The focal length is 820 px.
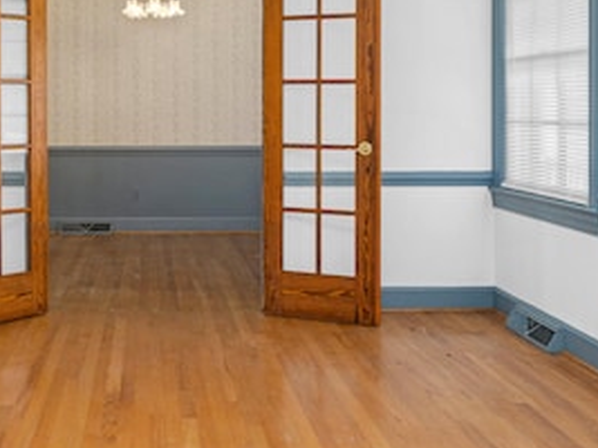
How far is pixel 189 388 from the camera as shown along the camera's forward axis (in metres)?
3.61

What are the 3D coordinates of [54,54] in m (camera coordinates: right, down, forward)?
(-2.37, -1.64, 7.70)

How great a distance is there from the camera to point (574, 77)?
4327mm

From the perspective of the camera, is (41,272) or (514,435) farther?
(41,272)

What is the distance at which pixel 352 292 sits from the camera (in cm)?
486

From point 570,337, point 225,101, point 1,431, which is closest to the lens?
point 1,431

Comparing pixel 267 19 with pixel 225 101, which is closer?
pixel 267 19

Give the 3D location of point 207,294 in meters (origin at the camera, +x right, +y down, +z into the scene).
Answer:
(-0.60, 0.45, 5.42)

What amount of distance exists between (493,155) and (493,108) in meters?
0.28

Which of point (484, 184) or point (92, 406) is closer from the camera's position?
point (92, 406)

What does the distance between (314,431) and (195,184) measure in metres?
5.01

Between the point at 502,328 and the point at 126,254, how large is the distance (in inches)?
125

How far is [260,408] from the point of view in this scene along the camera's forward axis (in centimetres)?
343

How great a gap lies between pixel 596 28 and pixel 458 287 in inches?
72.3

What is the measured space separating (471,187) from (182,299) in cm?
188

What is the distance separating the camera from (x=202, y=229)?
803cm

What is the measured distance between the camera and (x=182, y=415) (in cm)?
330

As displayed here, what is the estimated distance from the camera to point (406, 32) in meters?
5.04

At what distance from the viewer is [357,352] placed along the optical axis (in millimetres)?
4300

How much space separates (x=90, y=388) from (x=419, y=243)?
2390mm

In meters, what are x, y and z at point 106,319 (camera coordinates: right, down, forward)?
(-1.10, 0.55, 4.70)

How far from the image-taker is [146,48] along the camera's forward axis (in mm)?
7812

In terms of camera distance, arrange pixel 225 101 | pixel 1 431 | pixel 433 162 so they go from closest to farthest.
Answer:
pixel 1 431 < pixel 433 162 < pixel 225 101
